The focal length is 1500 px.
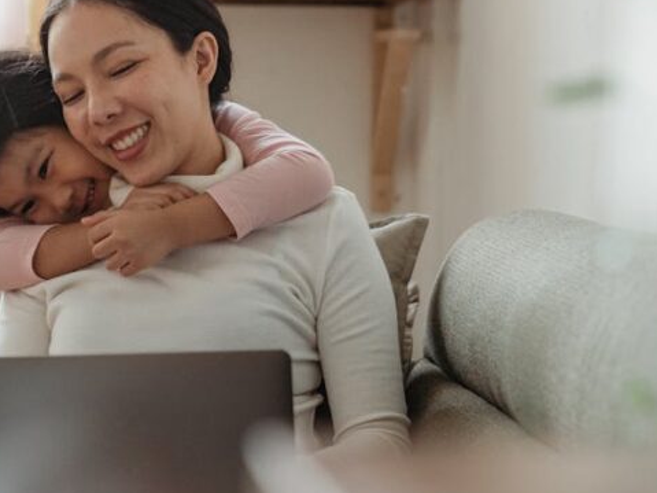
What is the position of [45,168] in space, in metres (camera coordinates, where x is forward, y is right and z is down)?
(1.58, -0.29, -0.08)

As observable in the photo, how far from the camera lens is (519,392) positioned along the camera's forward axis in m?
1.30

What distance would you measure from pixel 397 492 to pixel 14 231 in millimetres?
1398

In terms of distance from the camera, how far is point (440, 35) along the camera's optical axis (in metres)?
2.70

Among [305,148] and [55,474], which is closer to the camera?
[55,474]

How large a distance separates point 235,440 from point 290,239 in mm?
379

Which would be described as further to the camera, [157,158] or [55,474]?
[157,158]

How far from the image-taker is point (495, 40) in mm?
2333

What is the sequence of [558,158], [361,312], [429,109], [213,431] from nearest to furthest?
1. [213,431]
2. [361,312]
3. [558,158]
4. [429,109]

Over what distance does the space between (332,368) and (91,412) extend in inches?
14.2

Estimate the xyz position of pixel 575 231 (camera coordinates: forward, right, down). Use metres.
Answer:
(1.39, 0.23, -0.01)

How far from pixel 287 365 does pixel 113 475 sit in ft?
0.56

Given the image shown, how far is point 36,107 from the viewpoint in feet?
5.19

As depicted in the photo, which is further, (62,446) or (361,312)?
(361,312)

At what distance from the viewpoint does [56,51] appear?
1545 mm

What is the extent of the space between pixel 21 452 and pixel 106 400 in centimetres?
11

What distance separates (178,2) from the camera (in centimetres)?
159

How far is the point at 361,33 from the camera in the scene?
9.93 ft

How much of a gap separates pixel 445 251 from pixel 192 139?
3.80 ft

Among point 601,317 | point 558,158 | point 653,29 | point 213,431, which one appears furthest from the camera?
point 558,158

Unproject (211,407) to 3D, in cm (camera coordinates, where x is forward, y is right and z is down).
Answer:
(123, -9, 13)

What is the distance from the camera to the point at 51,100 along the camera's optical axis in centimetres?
159

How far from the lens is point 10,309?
1.59 metres
